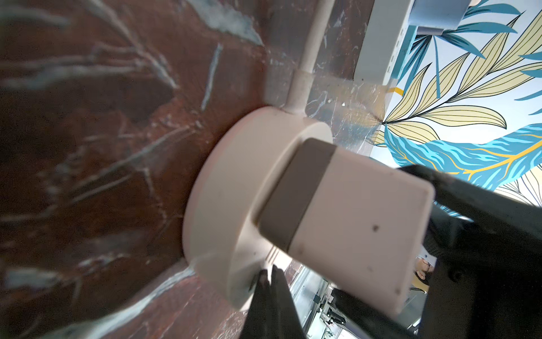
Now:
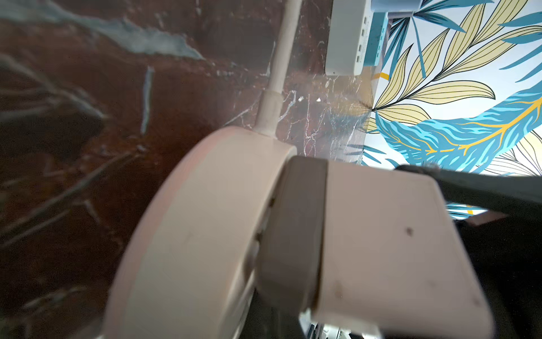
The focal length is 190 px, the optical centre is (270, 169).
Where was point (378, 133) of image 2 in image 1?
[385, 147]
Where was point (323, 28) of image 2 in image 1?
[359, 33]
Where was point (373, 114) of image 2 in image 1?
[382, 128]
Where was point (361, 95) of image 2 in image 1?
[375, 106]
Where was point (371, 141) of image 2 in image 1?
[377, 154]
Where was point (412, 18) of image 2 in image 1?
[434, 37]
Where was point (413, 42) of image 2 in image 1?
[432, 62]
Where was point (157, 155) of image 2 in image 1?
[209, 134]
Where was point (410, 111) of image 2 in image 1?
[419, 129]
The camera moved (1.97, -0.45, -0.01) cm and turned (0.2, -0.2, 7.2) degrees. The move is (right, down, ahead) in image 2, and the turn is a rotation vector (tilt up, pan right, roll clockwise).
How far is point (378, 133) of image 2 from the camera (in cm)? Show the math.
Match in image 1: (385, 147)
Lens distortion: small
Corrected for the turn = (385, 147) rotated by (-0.2, 0.2, -7.2) degrees = (382, 133)
Parallax in x = 382 − 378 = 4 px, too small to triangulate
Depth ≈ 82.1 cm
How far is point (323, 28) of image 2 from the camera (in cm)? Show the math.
Match in image 1: (359, 33)
Lens distortion: small, but non-square pixels can throw off triangulation
Depth ≈ 17.8 cm
